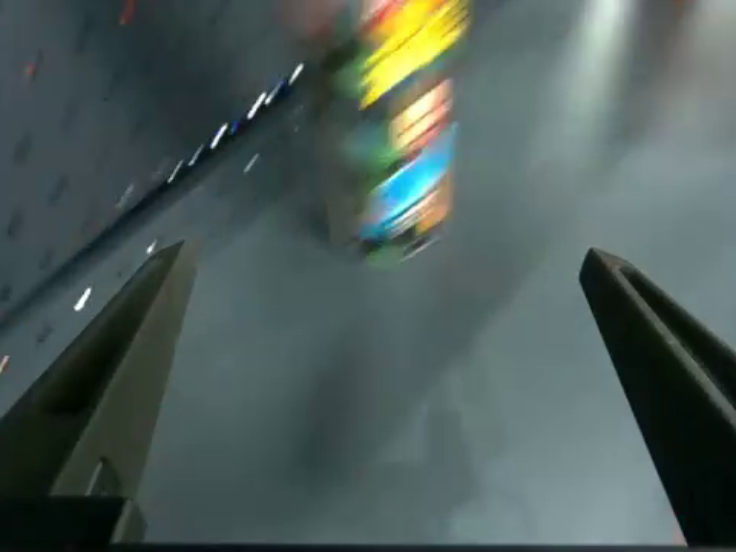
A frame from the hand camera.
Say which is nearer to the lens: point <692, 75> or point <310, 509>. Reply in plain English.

I'd say point <310, 509>.

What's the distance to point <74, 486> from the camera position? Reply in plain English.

0.066 meters or so.

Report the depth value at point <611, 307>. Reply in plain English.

0.111 meters.

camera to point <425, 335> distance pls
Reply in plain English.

The camera is 0.276 meters from point <425, 335>.

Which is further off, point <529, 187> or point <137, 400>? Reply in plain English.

It would be point <529, 187>.

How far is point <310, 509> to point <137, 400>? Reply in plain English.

About 0.167 meters, straight-line.

